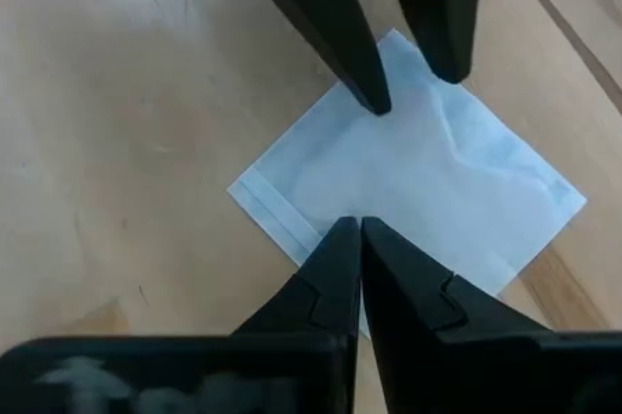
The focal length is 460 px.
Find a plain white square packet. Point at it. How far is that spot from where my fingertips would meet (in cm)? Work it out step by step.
Where the fingertips would meet: pixel (370, 244), depth ≈ 10.9 cm
Plain white square packet: pixel (419, 182), depth ≈ 10.5 cm
Ahead = object depth - fingertip depth = 10.5 - 10.9 = -0.4 cm
Right of the fingertips ≈ 1.1 cm
Down from the fingertips ≈ -1.5 cm
Total distance = √(ahead² + right² + down²) = √((-0.4)² + 1.1² + (-1.5)²) = 1.9 cm
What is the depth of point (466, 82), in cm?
10.8
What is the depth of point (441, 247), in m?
0.103
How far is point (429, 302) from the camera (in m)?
0.066
